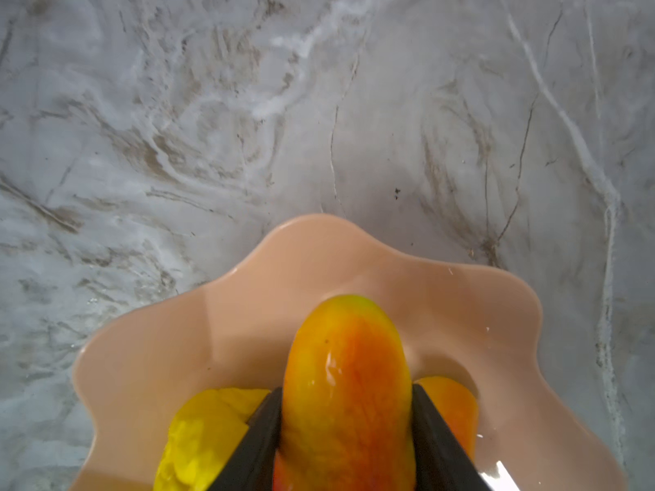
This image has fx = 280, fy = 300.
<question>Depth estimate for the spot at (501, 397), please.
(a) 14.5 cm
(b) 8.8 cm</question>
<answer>a</answer>
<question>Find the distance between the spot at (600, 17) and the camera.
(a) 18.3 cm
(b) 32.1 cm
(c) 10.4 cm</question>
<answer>a</answer>
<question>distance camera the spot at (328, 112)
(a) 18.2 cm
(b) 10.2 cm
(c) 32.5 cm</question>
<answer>a</answer>
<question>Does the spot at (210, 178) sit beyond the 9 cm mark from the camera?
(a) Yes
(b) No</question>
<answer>a</answer>
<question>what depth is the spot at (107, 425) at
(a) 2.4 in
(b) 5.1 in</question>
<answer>b</answer>
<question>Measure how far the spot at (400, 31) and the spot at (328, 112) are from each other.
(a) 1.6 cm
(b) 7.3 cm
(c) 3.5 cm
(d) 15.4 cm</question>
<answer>b</answer>
